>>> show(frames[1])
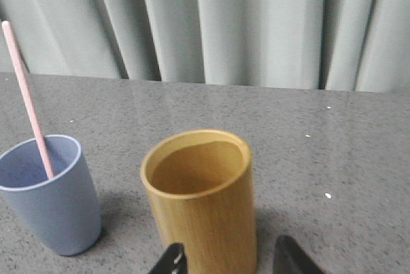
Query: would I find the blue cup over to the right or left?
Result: left
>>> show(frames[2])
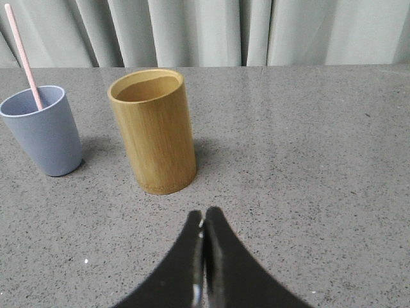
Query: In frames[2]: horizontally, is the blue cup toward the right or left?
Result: left
